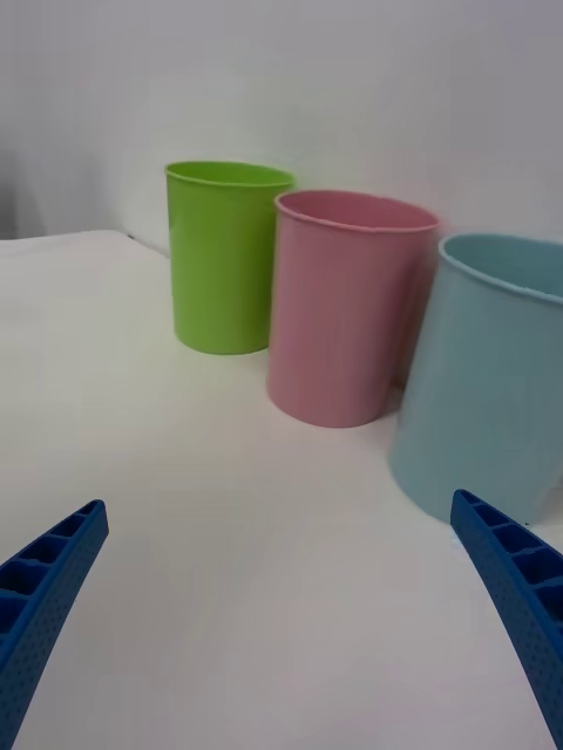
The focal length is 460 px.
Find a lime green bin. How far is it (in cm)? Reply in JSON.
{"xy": [221, 264], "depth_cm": 55.4}
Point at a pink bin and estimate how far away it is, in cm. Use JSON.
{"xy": [339, 316], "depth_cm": 44.2}
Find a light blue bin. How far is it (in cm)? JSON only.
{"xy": [493, 399], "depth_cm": 33.8}
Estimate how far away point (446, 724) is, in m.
0.274
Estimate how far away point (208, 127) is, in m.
0.704
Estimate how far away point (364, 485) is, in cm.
44.0
